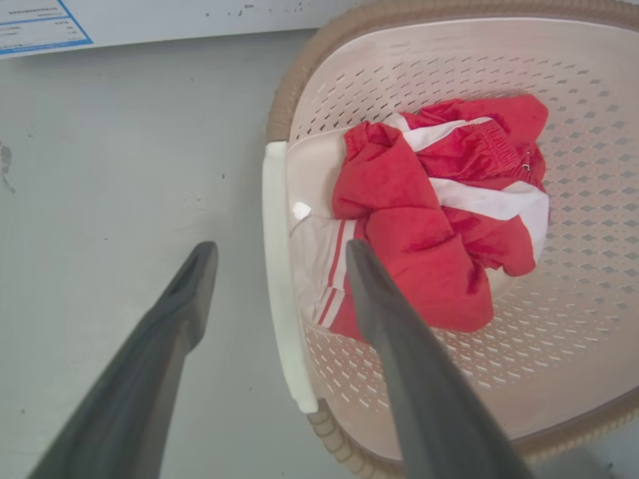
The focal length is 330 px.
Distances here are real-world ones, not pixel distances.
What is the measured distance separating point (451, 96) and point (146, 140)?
10.64 inches

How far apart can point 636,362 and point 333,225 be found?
24.1cm

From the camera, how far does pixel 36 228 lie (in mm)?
262

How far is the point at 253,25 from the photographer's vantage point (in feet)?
0.818

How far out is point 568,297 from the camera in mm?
307

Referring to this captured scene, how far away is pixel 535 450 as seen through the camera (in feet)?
0.612

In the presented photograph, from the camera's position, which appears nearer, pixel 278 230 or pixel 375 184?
pixel 278 230

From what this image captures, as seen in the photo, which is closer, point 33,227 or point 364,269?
point 364,269

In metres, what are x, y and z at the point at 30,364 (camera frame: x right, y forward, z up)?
(-0.258, 0.265, -0.113)

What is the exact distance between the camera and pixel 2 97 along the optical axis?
0.815 ft

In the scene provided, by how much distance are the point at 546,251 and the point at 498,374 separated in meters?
0.155

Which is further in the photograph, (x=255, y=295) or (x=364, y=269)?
(x=255, y=295)

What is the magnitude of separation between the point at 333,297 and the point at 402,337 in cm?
21.7

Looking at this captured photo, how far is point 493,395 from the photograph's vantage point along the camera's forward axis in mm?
233

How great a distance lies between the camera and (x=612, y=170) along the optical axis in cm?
28.4

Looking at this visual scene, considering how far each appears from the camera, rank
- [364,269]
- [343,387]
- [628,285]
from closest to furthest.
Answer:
[364,269] → [343,387] → [628,285]

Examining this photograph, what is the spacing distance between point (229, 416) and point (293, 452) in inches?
2.97

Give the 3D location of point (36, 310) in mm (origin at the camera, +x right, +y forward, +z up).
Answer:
(-252, 265, -64)

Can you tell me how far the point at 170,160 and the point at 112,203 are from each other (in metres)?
0.064

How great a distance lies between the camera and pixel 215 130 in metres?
0.291

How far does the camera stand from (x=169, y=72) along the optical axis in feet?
0.914

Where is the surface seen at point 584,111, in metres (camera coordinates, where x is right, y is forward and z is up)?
(0.219, 0.277, 0.106)

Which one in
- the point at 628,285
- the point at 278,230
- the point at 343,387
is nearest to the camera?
the point at 278,230
